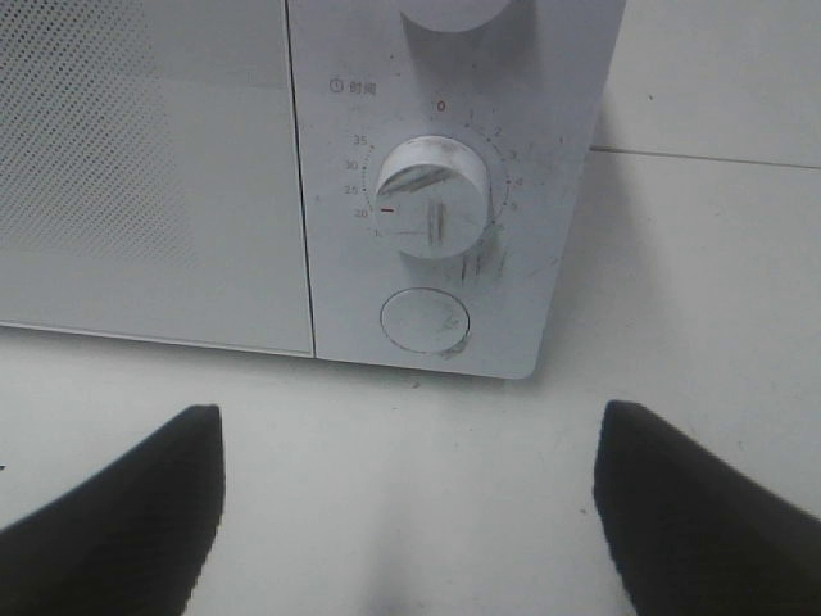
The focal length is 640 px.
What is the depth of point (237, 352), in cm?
30.0
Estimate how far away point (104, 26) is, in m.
0.194
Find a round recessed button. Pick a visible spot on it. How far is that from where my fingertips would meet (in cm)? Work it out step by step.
Where the fingertips would meet: pixel (411, 449), depth ~ 12.0 cm
Round recessed button: pixel (423, 320), depth ~ 25.4 cm
Ahead = object depth - fingertip depth = 25.4 - 12.0 = 13.4 cm
Right of the fingertips ~ 0.5 cm
Down from the fingertips ~ -1.7 cm
Distance = sqrt(ahead**2 + right**2 + down**2) = sqrt(13.4**2 + 0.5**2 + (-1.7)**2) = 13.5 cm
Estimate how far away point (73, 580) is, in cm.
6.7
